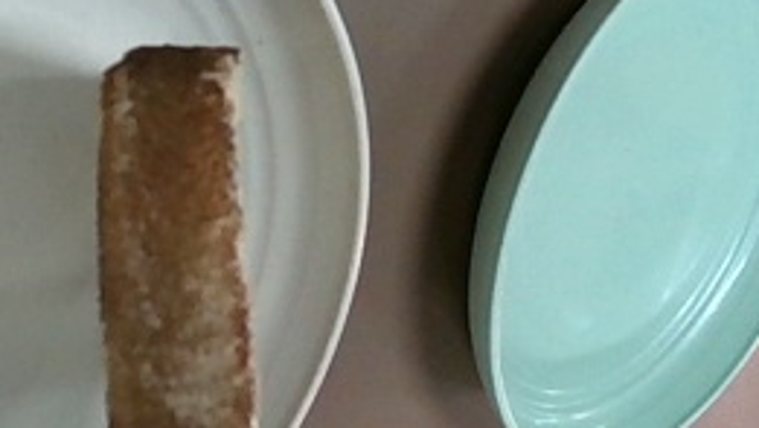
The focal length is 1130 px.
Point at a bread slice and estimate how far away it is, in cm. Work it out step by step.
Position in the image: (173, 280)
Edge pixels: (108, 426), (253, 417)
Apparent size = sqrt((253 - 108)^2 + (426 - 417)^2) = 145 px
True size: about 1.6 cm
Distance from the camera = focal length * true size / apparent size = 1130 * 1.6 / 145 = 12.5 cm
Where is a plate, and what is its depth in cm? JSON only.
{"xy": [664, 170], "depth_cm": 40.7}
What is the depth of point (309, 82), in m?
0.268
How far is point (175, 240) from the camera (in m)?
0.121
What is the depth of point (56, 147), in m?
0.241
